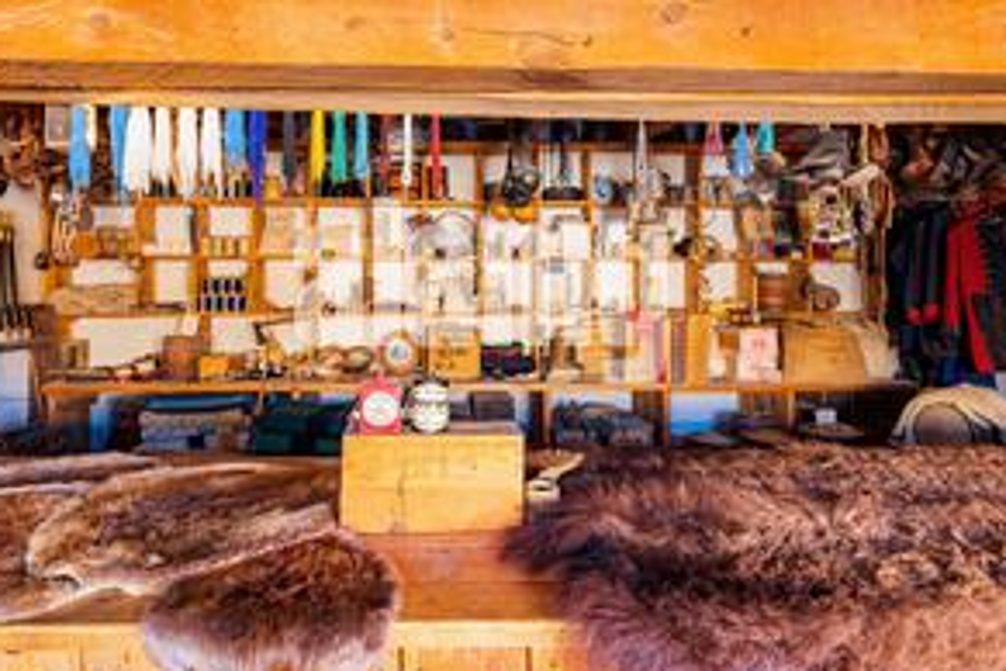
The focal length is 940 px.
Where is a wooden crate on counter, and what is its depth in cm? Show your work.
Location: (433, 482)
Edge pixels: (340, 489), (523, 472)
Apparent span = sqrt((523 - 340)^2 + (489 - 472)^2) = 184 px
Physical span: about 30.0 cm
Depth = focal length * physical span / apparent span = 940 * 30.0 / 184 = 153.3 cm
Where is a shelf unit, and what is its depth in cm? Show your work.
Location: (482, 261)
Edge pixels: (53, 274), (897, 385)
Apparent span = sqrt((897 - 53)^2 + (385 - 274)^2) = 851 px
Physical span: about 358.0 cm
Depth = focal length * physical span / apparent span = 940 * 358.0 / 851 = 395.4 cm
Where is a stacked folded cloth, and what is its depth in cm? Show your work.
Location: (195, 423)
Edge pixels: (143, 427), (250, 420)
Apparent span = sqrt((250 - 143)^2 + (427 - 420)^2) = 107 px
Physical span: about 41.1 cm
Depth = focal length * physical span / apparent span = 940 * 41.1 / 107 = 361.1 cm
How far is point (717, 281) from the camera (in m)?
4.032
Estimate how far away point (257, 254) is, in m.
3.872
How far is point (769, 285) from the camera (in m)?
3.953
